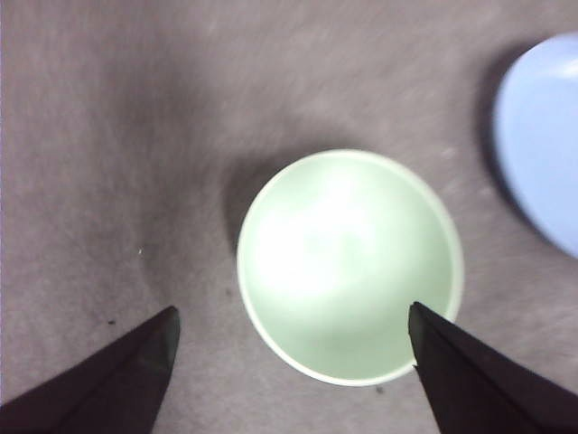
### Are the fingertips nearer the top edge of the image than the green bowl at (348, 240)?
No.

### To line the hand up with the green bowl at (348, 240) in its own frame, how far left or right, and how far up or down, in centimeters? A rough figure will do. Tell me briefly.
It's 4 centimeters right and 5 centimeters down.

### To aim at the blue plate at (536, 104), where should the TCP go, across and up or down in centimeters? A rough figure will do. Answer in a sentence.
Lining up the fingers on the blue plate means moving them 20 centimeters right and 4 centimeters up.

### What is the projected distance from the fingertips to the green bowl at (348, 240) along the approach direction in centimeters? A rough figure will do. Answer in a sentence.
Only counting the approach direction, the green bowl is forward of the fingertip plane by 16 centimeters.

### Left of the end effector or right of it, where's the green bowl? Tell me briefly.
The green bowl is positioned to the gripper's right.

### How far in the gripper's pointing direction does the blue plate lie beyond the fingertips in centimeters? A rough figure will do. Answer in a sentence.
The approach-axis offset between the TCP and the blue plate is 26 centimeters.

